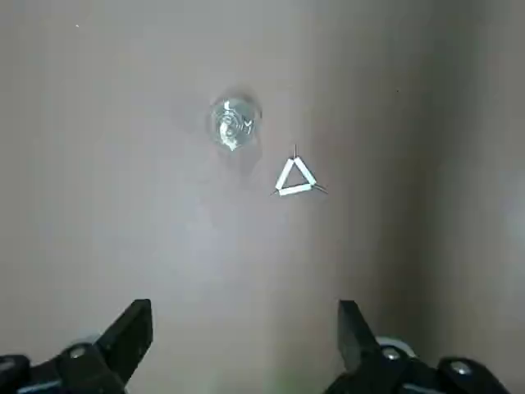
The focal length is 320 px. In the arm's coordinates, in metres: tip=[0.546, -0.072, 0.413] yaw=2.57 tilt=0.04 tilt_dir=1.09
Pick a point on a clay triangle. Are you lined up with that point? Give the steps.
Clay triangle: at (293, 177)
Where the gripper would land: (262, 190)
Error right in the picture ≈ 0.055 m
Error up in the picture ≈ 0.022 m
Picture right, in the arm's axes = (cos(yaw), sin(yaw)) = (cos(2.57), sin(2.57)) = (-0.841, 0.541)
Picture up, in the arm's axes = (-sin(yaw), cos(yaw)) = (-0.541, -0.841)
Move = error right * picture right + error up * picture up = 0.055 * (-0.841, 0.541) + 0.022 * (-0.541, -0.841) = (-0.058, 0.011) m
Goal = tip + move = (0.546, -0.072) + (-0.058, 0.011) = (0.488, -0.061) m
Length of the move = sqrt((-0.058)^2 + 0.011^2) = 0.059 m
Lined up (within 0.02 m)? 0.059 >= 0.02, so no
